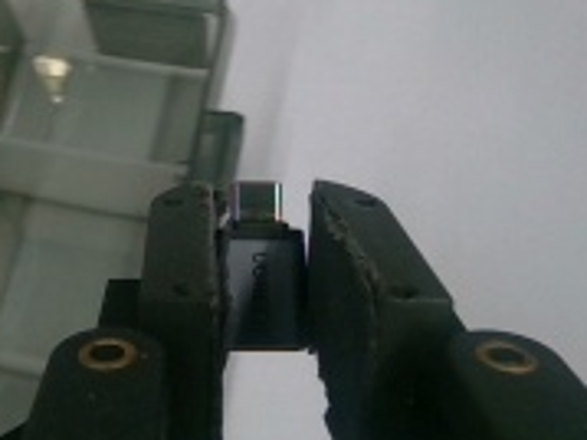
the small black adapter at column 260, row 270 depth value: 9.3cm
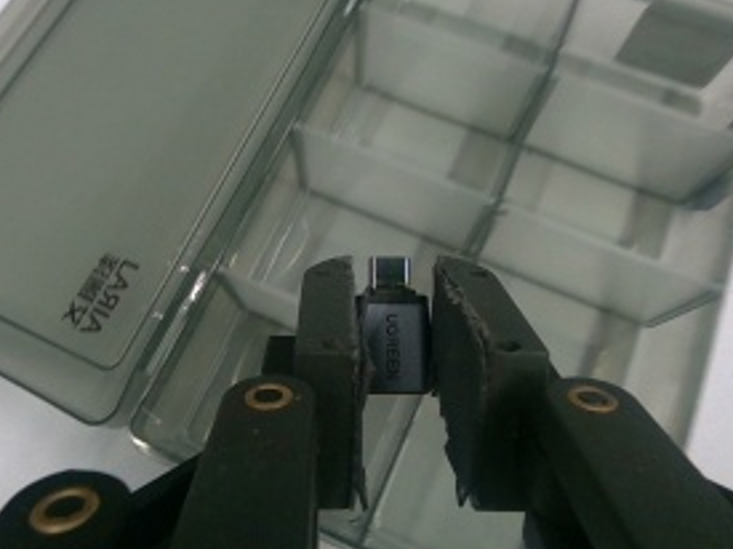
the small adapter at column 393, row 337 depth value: 9.4cm
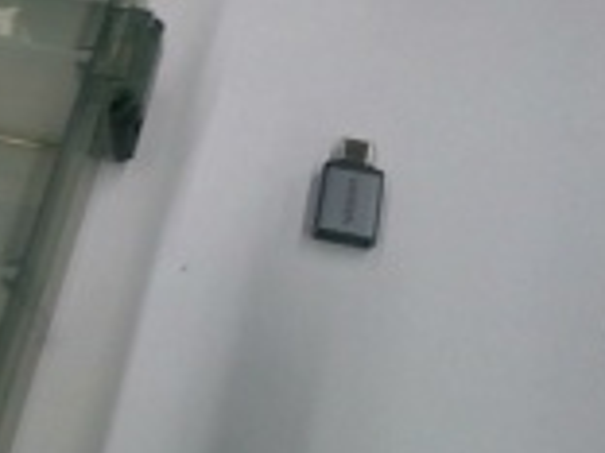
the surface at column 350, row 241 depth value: 19.8cm
